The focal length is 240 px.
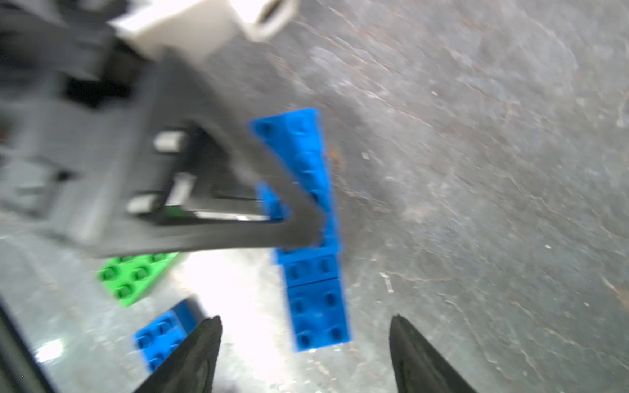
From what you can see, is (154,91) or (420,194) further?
(420,194)

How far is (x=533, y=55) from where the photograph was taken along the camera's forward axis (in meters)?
0.196

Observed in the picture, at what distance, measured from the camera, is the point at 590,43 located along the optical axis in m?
0.197

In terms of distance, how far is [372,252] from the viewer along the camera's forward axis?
0.187m

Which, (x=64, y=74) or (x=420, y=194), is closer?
(x=64, y=74)

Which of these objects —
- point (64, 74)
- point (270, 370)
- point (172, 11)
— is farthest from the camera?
point (270, 370)

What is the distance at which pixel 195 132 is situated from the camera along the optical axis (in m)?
0.085

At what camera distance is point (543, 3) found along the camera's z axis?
19.8 cm

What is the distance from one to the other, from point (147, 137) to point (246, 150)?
0.100ft

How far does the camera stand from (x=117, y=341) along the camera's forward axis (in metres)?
0.182

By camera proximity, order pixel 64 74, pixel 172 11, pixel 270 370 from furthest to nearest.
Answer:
pixel 270 370 → pixel 172 11 → pixel 64 74

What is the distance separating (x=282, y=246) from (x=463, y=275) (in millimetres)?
157

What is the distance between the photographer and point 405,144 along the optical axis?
191mm

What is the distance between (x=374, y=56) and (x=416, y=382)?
19.8cm

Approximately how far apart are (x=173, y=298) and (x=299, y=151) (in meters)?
0.157

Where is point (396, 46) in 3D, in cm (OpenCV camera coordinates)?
(6.5, -11.2, 19.5)

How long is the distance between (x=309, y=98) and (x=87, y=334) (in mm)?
244

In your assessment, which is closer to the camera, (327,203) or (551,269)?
(327,203)

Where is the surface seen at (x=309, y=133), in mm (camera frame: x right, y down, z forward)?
(-3, -27, 110)

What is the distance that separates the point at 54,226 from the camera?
7.0 centimetres

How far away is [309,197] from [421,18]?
7.34 inches

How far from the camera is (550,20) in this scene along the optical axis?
197 millimetres

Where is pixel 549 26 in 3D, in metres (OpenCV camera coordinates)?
(0.187, -0.126, 0.197)
